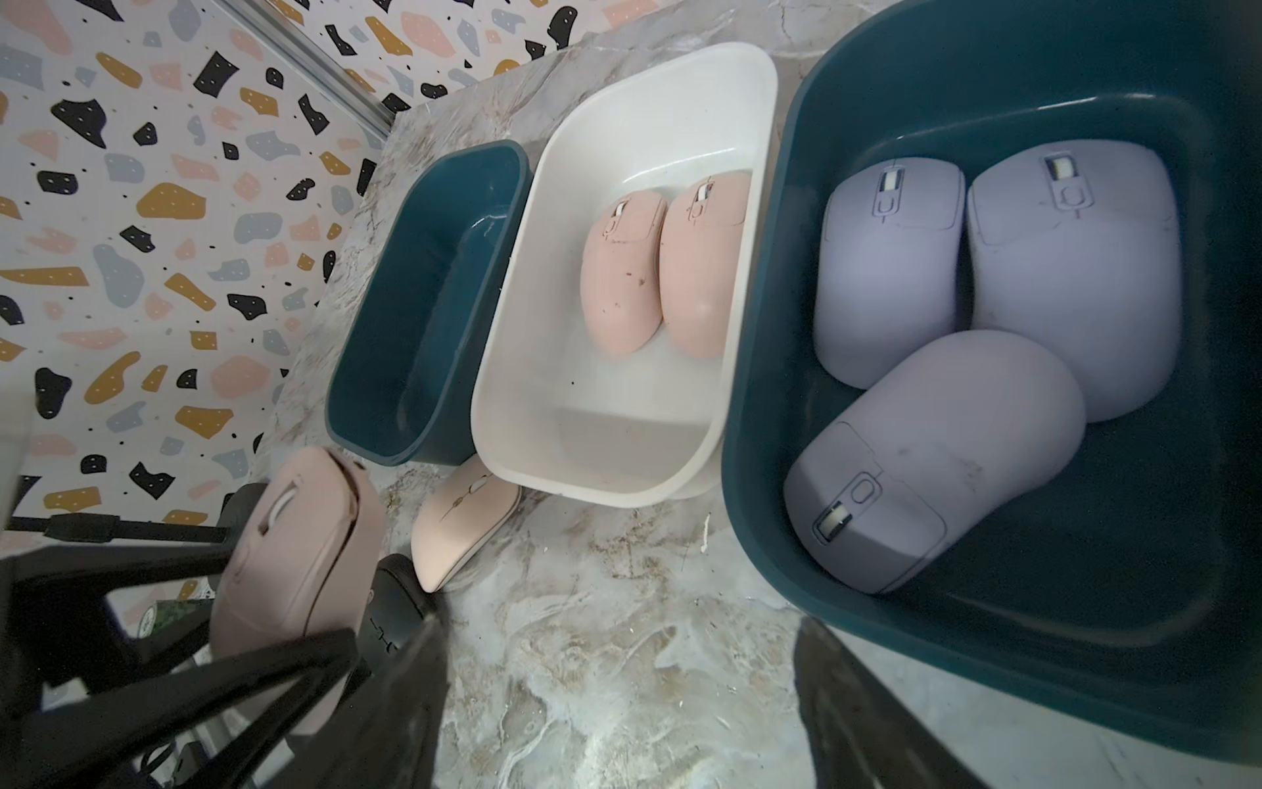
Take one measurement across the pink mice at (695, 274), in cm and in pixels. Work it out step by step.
Physical span: about 10.0 cm
Edges: (683, 351), (711, 176)
Span in pixels = sqrt((711 - 683)^2 + (351 - 176)^2) = 177 px
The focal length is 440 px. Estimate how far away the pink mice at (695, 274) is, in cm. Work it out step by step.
Depth = focal length * physical span / span in pixels = 440 * 10.0 / 177 = 24.9 cm
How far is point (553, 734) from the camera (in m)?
0.249
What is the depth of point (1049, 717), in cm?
15.5
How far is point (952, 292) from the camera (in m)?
0.191
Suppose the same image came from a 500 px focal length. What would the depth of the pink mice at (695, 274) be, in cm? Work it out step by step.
Depth = focal length * physical span / span in pixels = 500 * 10.0 / 177 = 28.2 cm
